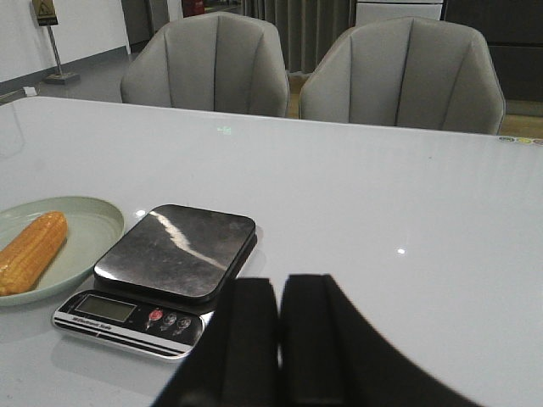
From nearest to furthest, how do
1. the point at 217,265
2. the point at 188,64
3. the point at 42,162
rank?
the point at 217,265 → the point at 42,162 → the point at 188,64

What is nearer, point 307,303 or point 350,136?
point 307,303

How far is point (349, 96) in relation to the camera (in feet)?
3.605

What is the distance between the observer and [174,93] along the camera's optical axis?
1.222 m

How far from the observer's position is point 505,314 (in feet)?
1.327

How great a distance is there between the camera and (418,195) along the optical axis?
1.975ft

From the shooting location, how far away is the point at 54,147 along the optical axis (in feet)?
2.606

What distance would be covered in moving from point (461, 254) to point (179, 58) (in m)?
0.974

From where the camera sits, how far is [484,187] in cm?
61.3

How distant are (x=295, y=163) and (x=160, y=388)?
43.9 centimetres

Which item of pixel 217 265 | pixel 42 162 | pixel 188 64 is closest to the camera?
pixel 217 265

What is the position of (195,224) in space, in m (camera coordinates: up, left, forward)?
(-0.036, 0.085, 0.487)

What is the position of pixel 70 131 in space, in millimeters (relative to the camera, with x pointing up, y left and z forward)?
(127, 409, 869)

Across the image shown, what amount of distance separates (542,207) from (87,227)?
601 mm

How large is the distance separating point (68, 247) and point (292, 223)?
27.7 cm

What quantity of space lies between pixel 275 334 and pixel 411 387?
0.103 ft

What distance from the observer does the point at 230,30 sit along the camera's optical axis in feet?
3.852

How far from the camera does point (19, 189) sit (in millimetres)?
655

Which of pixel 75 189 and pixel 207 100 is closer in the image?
pixel 75 189

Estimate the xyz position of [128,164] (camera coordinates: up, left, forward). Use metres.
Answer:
(0.049, 0.241, 0.721)

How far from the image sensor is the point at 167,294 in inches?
15.49

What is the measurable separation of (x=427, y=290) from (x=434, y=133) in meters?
0.444
